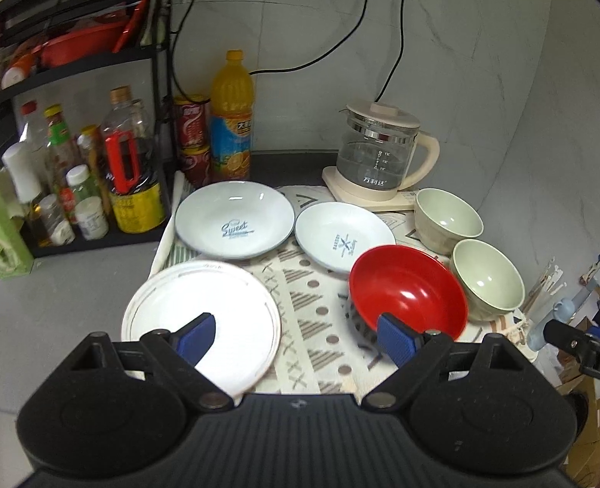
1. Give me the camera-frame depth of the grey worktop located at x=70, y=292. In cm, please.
33.9 centimeters
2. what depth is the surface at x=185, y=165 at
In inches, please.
20.2 inches
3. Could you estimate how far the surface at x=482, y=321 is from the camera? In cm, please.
39.9 centimeters
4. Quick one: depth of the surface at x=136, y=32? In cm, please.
25.1 centimeters
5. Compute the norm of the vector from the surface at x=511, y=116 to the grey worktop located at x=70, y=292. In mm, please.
1307 millimeters
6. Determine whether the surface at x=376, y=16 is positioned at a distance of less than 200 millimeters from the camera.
no
